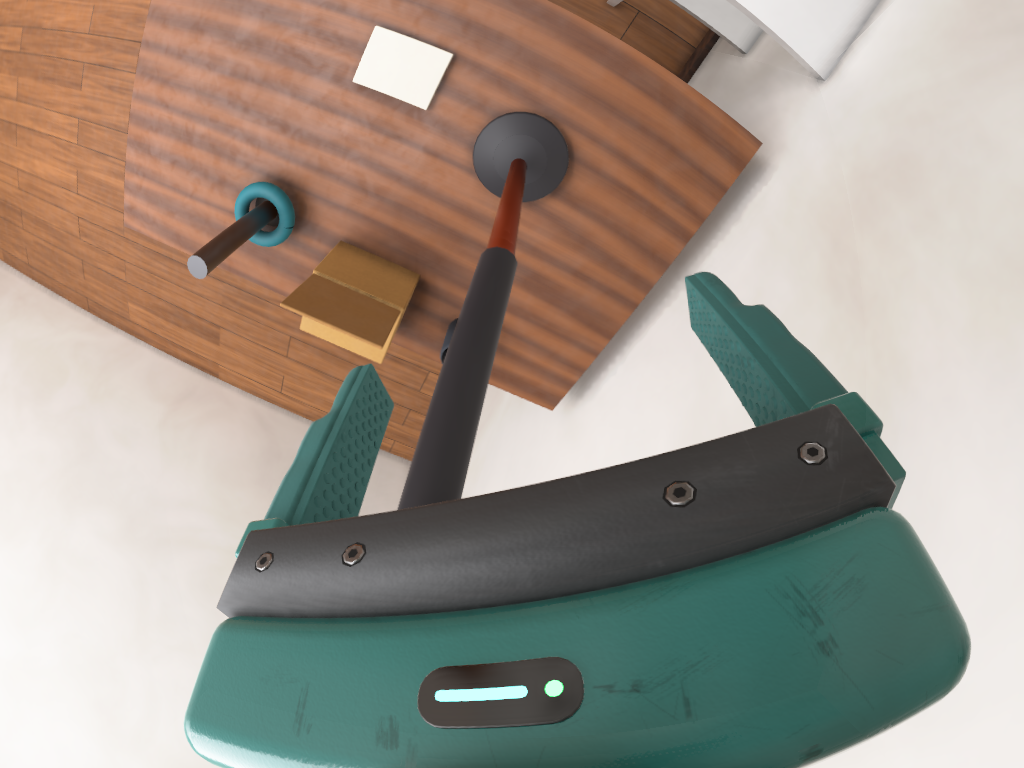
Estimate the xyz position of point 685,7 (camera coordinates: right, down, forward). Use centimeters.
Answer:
(37.9, -82.3, 69.2)

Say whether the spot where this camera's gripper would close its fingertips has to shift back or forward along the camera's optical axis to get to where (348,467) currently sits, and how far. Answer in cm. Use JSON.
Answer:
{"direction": "back", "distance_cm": 2.8}

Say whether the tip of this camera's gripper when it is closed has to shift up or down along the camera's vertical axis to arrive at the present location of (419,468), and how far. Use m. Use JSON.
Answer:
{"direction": "down", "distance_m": 0.052}

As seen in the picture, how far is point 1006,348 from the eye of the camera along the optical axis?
19.6 cm

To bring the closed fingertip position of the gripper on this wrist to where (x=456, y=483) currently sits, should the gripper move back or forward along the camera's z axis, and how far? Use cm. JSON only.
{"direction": "forward", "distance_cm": 4.9}

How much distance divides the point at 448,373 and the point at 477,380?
0.62 inches

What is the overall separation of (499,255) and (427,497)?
0.582ft

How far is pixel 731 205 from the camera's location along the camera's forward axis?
651mm

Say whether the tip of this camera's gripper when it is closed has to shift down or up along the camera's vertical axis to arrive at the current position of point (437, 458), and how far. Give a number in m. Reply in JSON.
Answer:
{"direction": "down", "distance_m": 0.048}

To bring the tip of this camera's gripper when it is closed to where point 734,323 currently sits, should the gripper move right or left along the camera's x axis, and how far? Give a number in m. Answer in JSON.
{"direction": "right", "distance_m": 0.052}

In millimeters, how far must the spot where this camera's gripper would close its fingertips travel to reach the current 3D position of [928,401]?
358

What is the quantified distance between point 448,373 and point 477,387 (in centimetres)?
1.7

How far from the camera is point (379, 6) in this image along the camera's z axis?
44.0 centimetres

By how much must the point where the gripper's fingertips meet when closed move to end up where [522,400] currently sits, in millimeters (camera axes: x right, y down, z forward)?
(24, 61, 1137)

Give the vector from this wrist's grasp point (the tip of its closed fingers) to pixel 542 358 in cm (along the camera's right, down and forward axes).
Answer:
(5.0, -3.3, 67.2)

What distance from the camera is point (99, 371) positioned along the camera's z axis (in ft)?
5.30

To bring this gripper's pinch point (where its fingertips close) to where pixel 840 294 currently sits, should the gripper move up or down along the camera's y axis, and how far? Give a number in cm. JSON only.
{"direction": "up", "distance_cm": 8.3}

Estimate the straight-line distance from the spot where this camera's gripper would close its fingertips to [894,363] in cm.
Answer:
37.4

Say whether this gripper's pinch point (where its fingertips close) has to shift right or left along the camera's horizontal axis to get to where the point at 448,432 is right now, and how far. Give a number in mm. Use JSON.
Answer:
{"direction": "left", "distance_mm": 36}

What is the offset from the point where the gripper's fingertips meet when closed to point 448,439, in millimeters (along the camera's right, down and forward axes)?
(-36, 40, 58)
